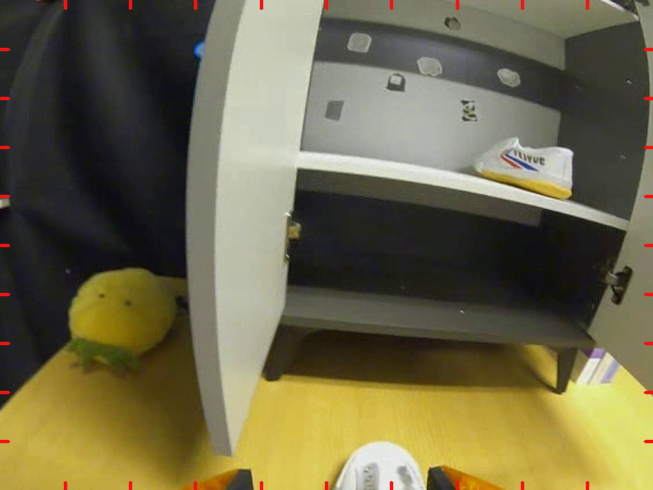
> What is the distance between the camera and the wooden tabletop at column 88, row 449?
29.7 cm.
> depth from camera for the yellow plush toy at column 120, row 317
47.5 cm.
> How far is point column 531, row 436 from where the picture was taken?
38.0 cm.
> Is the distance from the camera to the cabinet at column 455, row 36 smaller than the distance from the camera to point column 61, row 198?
Yes.
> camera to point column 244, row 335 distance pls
24.2 cm.
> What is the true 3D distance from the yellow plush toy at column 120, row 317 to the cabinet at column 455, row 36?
81.2 cm.
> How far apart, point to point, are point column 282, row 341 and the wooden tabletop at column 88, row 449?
30.7 cm.
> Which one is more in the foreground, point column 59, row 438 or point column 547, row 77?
Point column 59, row 438.
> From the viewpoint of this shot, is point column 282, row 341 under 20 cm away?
No.
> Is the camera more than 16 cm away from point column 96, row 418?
Yes.
